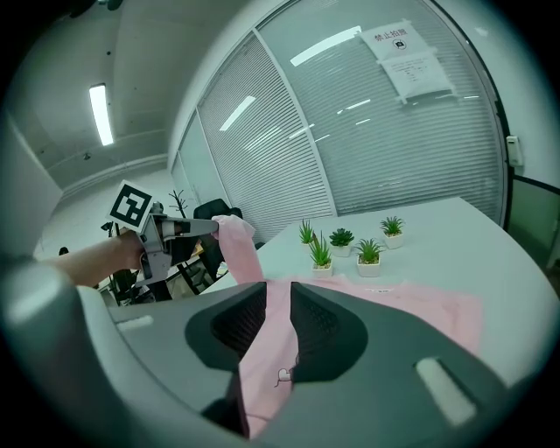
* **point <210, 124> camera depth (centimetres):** 116.4
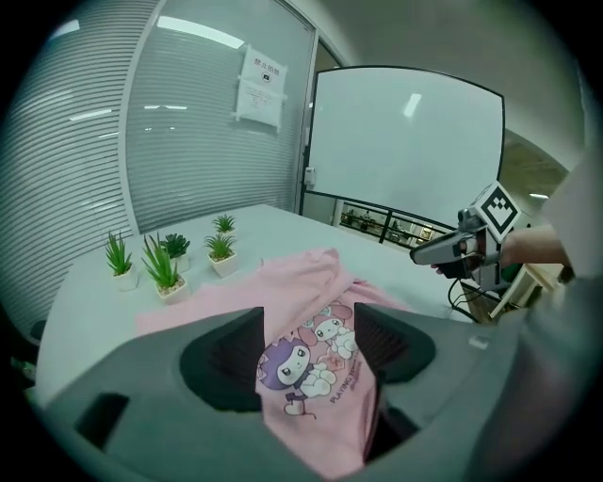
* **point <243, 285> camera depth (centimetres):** 26.3
